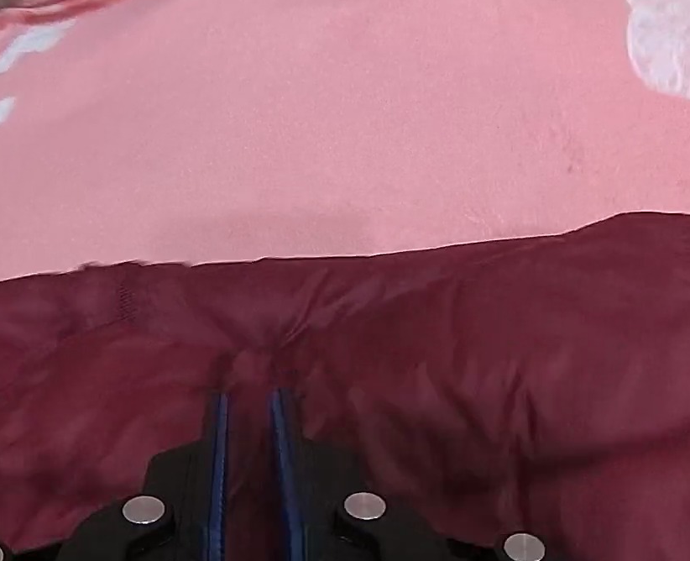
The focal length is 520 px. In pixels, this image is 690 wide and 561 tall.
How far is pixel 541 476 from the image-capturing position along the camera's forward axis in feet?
0.314

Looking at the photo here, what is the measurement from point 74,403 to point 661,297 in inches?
6.12

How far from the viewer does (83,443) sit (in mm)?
117

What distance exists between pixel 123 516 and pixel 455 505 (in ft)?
0.211

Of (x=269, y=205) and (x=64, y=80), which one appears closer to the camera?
(x=269, y=205)

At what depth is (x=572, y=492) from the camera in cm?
9.1

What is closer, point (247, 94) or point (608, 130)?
point (608, 130)

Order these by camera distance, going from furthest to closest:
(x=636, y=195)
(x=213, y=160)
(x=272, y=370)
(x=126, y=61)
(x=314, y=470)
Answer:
(x=126, y=61)
(x=213, y=160)
(x=636, y=195)
(x=272, y=370)
(x=314, y=470)

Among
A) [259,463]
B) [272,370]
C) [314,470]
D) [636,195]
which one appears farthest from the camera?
[636,195]

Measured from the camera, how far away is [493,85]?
0.260 meters

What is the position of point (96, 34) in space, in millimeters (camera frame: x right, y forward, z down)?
(-218, 399, -229)

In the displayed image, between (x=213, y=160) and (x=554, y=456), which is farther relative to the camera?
(x=213, y=160)

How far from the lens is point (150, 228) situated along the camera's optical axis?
9.34 inches

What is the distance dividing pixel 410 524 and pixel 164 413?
0.075m

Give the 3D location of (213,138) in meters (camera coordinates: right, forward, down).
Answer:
(-0.071, 0.273, -0.079)

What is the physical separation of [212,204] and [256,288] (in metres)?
0.099

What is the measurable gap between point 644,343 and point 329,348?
0.078 metres

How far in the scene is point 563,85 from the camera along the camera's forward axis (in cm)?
25.5

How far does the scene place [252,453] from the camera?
0.112 meters

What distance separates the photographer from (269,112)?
278 millimetres

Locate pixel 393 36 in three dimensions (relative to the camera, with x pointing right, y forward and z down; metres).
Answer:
(0.035, 0.300, -0.150)

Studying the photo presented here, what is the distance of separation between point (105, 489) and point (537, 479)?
9.8 centimetres

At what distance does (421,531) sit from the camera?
0.072 metres
